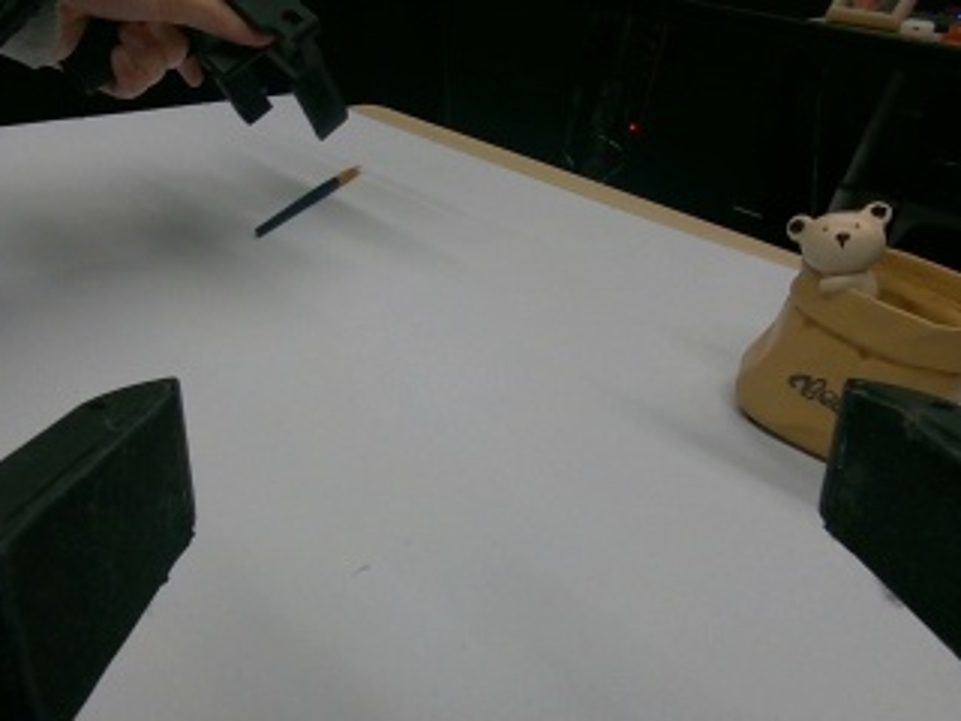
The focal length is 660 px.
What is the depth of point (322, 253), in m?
0.41
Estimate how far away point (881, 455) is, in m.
0.08
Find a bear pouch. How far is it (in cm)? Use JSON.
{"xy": [911, 334], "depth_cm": 24.3}
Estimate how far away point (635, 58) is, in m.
2.06
